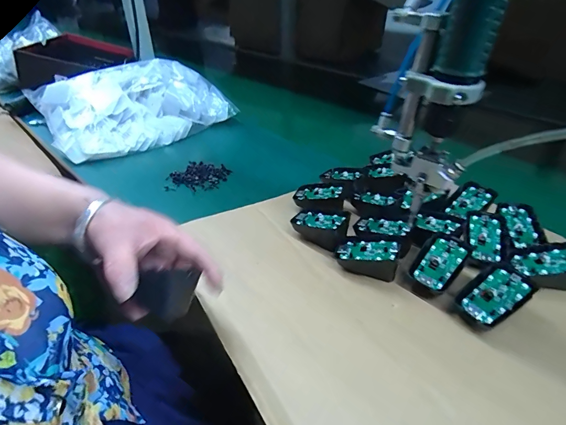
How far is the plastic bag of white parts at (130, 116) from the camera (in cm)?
71.9
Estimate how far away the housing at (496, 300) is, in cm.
33.7
